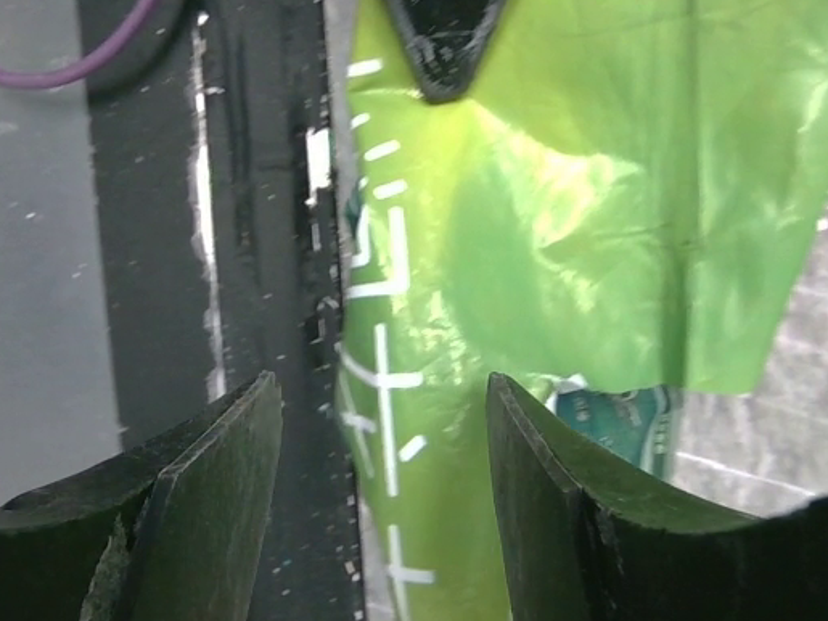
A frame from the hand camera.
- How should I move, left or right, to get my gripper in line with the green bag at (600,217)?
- right
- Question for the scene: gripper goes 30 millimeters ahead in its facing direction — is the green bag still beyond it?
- yes
